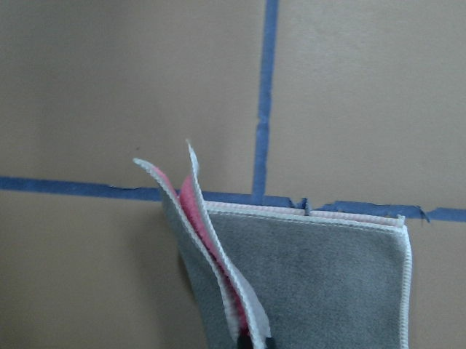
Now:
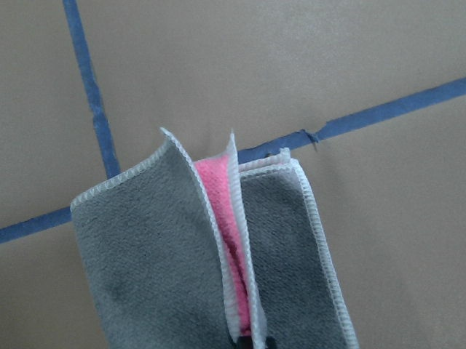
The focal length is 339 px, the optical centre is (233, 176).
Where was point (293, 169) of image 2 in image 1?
[404, 234]
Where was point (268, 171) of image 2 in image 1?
[387, 230]
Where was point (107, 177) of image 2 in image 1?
[253, 181]
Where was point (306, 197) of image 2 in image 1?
[406, 259]
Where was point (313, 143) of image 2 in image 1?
[422, 219]
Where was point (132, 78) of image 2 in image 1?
[302, 104]
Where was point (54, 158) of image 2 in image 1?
[213, 145]
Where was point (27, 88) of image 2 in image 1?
[206, 70]
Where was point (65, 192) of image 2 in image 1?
[213, 177]
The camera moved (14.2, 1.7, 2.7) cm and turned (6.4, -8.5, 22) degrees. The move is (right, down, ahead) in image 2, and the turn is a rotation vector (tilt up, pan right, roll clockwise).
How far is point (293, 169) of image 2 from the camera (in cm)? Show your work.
In image 1: (404, 234)
Lens distortion: small
With the camera's turn undone = (404, 234) rotated by (-6.4, 8.5, -22) degrees = (493, 193)
Shift in x = 493 − 293 = 200 px
Pixels from centre = 493 − 233 = 260 px
Depth = (focal length × move right − pixels from centre × move ahead) ÷ shift = (339 × 14.2 − 260 × 2.7) ÷ 200 = (4813.8 − 702) ÷ 200 = 4111.8 ÷ 200 = 20.6 cm
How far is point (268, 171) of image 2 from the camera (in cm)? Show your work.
In image 1: (387, 230)
Lens distortion: small
With the camera's turn undone = (387, 230) rotated by (-6.4, 8.5, -22) degrees = (472, 196)
Shift in x = 472 − 268 = 204 px
Pixels from centre = 472 − 233 = 239 px
Depth = (focal length × move right − pixels from centre × move ahead) ÷ shift = (339 × 14.2 − 239 × 2.7) ÷ 204 = (4813.8 − 645.3) ÷ 204 = 4168.5 ÷ 204 = 20.4 cm
